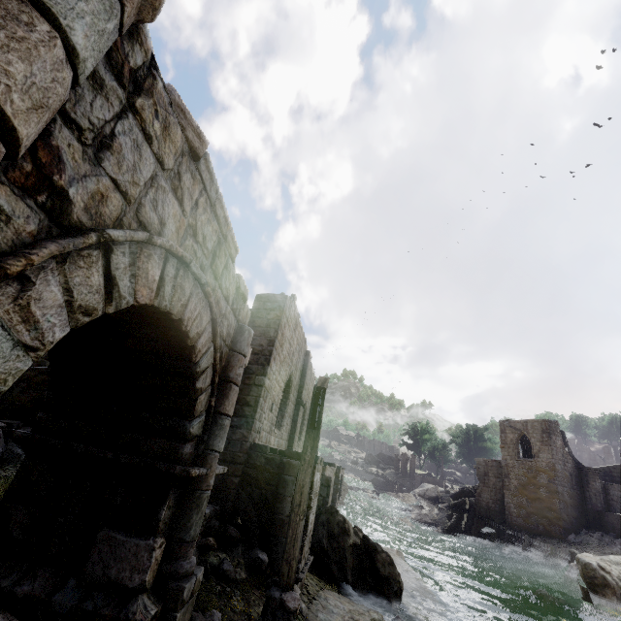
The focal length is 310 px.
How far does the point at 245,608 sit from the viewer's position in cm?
636

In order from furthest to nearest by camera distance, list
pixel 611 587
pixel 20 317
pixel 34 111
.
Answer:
pixel 611 587 > pixel 20 317 > pixel 34 111

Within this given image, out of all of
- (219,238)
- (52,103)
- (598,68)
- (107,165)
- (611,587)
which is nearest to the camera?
(52,103)

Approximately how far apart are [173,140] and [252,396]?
8.64 metres

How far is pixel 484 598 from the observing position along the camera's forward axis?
1802cm

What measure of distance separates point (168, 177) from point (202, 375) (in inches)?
121

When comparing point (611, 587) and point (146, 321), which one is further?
point (611, 587)

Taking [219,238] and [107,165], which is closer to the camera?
[107,165]

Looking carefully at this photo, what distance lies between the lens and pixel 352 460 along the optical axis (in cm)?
7812

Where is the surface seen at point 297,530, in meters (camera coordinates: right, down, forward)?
(-0.24, 4.07, 5.75)

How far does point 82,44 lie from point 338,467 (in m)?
28.8

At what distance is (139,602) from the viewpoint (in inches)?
165

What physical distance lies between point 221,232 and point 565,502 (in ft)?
142

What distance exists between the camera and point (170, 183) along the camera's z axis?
3385 millimetres

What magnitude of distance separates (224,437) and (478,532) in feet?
131

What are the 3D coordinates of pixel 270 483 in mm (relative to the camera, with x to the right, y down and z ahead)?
(-1236, 5317, 9531)

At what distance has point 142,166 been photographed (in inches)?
114

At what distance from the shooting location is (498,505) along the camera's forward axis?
123 feet

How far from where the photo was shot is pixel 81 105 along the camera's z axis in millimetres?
2186

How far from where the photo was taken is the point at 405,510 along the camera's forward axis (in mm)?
39844

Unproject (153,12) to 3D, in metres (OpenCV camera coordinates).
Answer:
(-1.19, -2.26, 2.36)

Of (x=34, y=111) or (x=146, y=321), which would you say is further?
(x=146, y=321)

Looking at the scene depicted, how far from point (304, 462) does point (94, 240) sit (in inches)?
217
